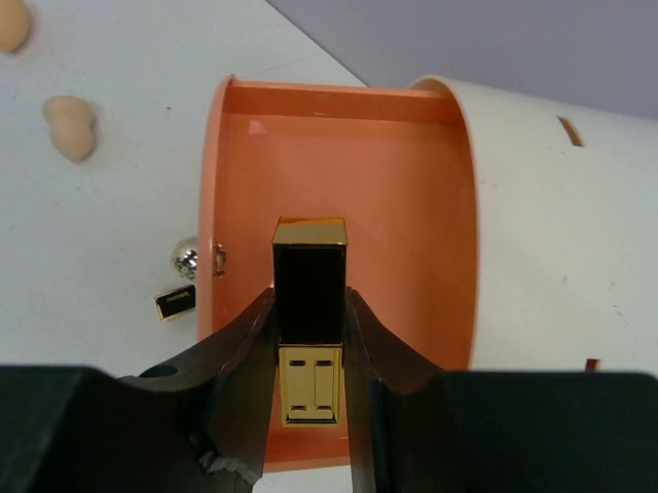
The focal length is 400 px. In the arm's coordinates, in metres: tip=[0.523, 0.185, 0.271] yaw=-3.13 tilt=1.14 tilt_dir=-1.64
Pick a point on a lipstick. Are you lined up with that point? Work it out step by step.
Lipstick: at (308, 282)
Spot straight below the gripper: (312, 297)
Offset right in the image ≈ -0.004 m
Offset up in the image ≈ 0.002 m
Image right, in the arm's axes = (cos(yaw), sin(yaw)) = (cos(-3.13), sin(-3.13)) = (-1.000, -0.012)
Image up, in the arm's axes = (-sin(yaw), cos(yaw)) = (0.012, -1.000)
Move = offset right × image right + offset up × image up = -0.004 × (-1.000, -0.012) + 0.002 × (0.012, -1.000) = (0.004, -0.002) m
Target = tip + move = (0.523, 0.185) + (0.004, -0.002) = (0.527, 0.183) m
Length of the move = √(0.004² + (-0.002)²) = 0.004 m
Lined up (within 0.02 m)? 0.004 < 0.02, so yes
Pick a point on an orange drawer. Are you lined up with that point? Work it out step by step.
Orange drawer: at (350, 154)
Spot straight below the gripper: (312, 297)
Offset right in the image ≈ 0.024 m
Offset up in the image ≈ 0.082 m
Image right, in the arm's axes = (cos(yaw), sin(yaw)) = (cos(-3.13), sin(-3.13)) = (-1.000, -0.012)
Image up, in the arm's axes = (-sin(yaw), cos(yaw)) = (0.012, -1.000)
Move = offset right × image right + offset up × image up = 0.024 × (-1.000, -0.012) + 0.082 × (0.012, -1.000) = (-0.023, -0.082) m
Target = tip + move = (0.523, 0.185) + (-0.023, -0.082) = (0.500, 0.103) m
Length of the move = √((-0.023)² + (-0.082)²) = 0.085 m
Lined up (within 0.02 m)? 0.085 ≥ 0.02, so no
